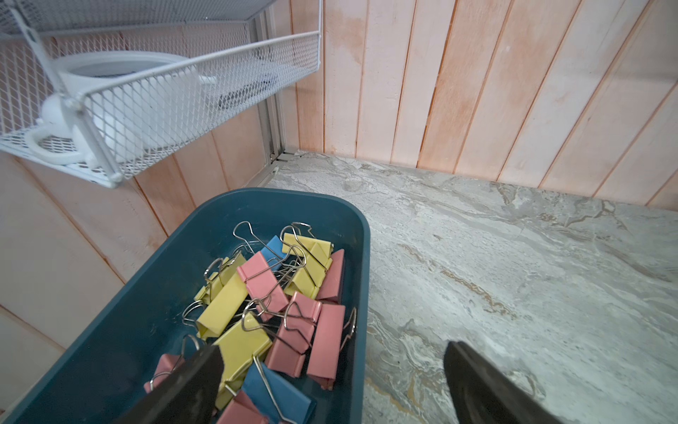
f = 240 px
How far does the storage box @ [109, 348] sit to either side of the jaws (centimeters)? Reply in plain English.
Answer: Looks like 14.5 centimetres left.
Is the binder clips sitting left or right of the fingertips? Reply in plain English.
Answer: Pretty sure it's left.
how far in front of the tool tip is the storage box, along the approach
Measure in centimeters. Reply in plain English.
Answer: Approximately 3.9 centimetres.
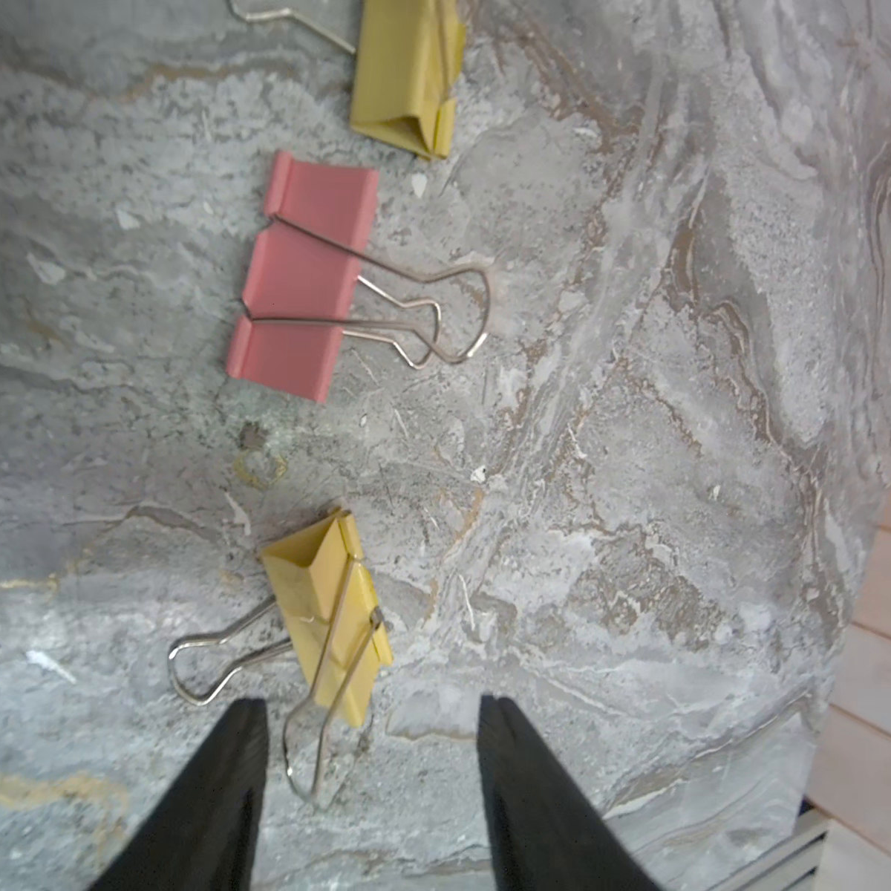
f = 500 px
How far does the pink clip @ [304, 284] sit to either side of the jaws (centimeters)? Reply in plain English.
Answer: Looks like 1.9 centimetres left.
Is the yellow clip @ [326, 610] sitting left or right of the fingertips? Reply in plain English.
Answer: Pretty sure it's left.
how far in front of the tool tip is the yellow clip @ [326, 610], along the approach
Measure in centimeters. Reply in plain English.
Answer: Approximately 3.3 centimetres.
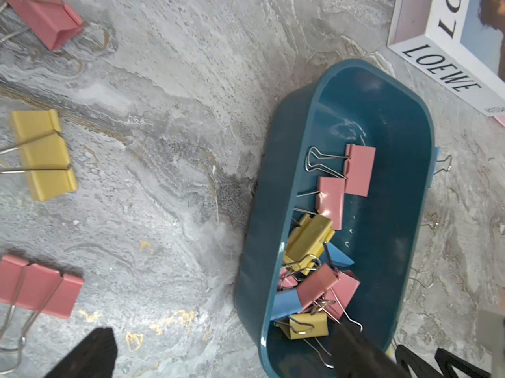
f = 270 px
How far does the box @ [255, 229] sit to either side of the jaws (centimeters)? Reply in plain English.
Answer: Looks like 2.7 centimetres right.
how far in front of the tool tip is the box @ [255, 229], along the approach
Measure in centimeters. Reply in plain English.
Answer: Approximately 12.4 centimetres.
